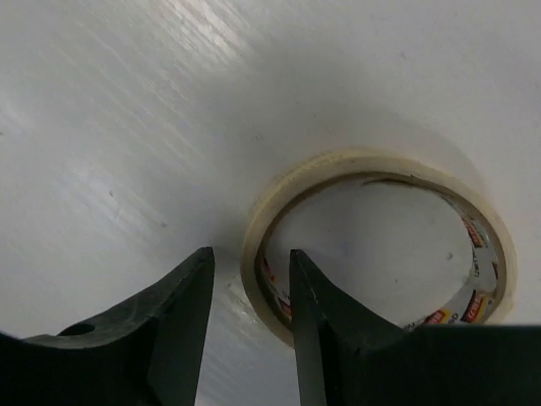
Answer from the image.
Prompt: Estimate the distance between the camera and the spot at column 328, row 298. Write numbers in words.
Response: Ninety-five millimetres.

Prompt: Camera distance of the spot at column 60, row 35? Write numbers in words.
Response: One hundred twenty-seven millimetres.

Prompt: the depth at the spot at column 221, row 236? Write numbers in words.
Response: One hundred fifty millimetres.

Prompt: What is the distance between the spot at column 285, row 209 and the spot at column 424, row 62, measured point to point? Write numbers in words.
Response: Sixty-eight millimetres.

Prompt: What depth would a depth sensor at the camera report for the spot at column 465, row 70? Write numbers in words.
Response: One hundred thirty-six millimetres.

Prompt: Compute the depth of the spot at column 285, row 209 in camera coordinates. Write numbers in words.
Response: One hundred thirty-nine millimetres.

Prompt: How far is the spot at column 424, row 62 from me, looking through this camera? Write numbers in words.
Response: One hundred thirty-five millimetres.

Prompt: Estimate depth: the spot at column 418, row 2. Write numbers in words.
Response: One hundred twenty-nine millimetres.

